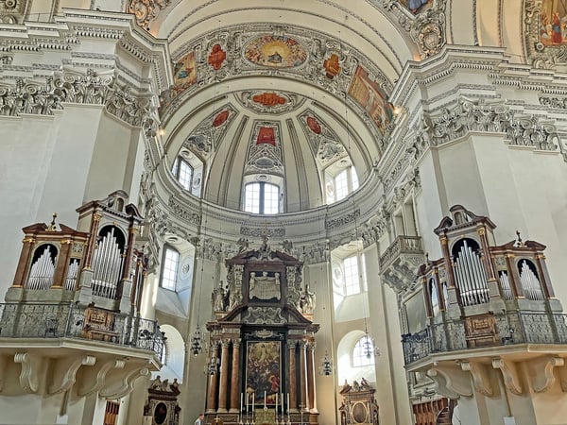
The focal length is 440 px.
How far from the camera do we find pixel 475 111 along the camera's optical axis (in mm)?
10539

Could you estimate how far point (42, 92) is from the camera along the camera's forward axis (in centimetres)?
1032

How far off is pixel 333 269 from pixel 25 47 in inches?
512

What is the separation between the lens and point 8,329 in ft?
23.8

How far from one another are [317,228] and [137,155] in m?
10.2

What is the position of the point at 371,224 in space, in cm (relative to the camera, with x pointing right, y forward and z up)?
(330, 1641, -44)

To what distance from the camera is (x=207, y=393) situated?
14.6 meters

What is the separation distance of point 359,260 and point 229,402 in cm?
749

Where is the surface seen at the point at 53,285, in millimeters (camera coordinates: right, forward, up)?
(-4049, 7730, -1289)

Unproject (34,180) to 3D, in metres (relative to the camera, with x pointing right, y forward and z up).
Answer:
(-5.43, 9.59, 0.69)

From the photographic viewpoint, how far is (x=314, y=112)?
19094 mm

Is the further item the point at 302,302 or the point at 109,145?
the point at 302,302

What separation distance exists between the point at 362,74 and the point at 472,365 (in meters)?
10.7

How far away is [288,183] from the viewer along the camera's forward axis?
66.7ft

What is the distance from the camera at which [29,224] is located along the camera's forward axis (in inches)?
355

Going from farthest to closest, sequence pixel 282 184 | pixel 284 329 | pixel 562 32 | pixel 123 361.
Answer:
1. pixel 282 184
2. pixel 284 329
3. pixel 562 32
4. pixel 123 361

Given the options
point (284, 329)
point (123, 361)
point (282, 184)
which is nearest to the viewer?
point (123, 361)

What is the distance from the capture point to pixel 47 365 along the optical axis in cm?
754

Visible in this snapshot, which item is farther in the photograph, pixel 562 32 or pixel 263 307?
pixel 263 307

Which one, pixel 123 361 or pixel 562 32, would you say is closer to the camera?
pixel 123 361

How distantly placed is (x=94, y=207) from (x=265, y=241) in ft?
31.5

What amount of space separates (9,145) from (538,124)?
12.8 m

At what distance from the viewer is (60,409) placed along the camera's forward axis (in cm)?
758
